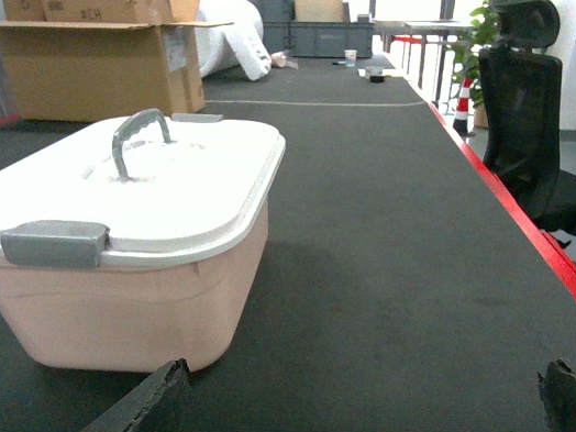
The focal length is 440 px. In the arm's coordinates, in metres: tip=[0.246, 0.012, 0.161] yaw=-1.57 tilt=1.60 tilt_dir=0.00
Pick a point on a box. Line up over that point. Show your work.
Box: pixel (109, 272)
Spot straight below the gripper: below the picture
Gap right in the picture ≈ -0.165 m
Gap up in the picture ≈ 0.198 m
Picture right, in the arm's axes = (cos(yaw), sin(yaw)) = (cos(-1.57), sin(-1.57)) = (0.001, -1.000)
Picture up, in the arm's axes = (-sin(yaw), cos(yaw)) = (1.000, 0.001)
Move = gap right * picture right + gap up * picture up = -0.165 * (0.001, -1.000) + 0.198 * (1.000, 0.001) = (0.198, 0.165) m
Target = tip + move = (0.246, 0.012) + (0.198, 0.165) = (0.444, 0.177) m
Distance to move = sqrt(0.198^2 + 0.165^2) = 0.258 m
Lined up to begin with (within 0.02 m)? 0.258 >= 0.02, so no
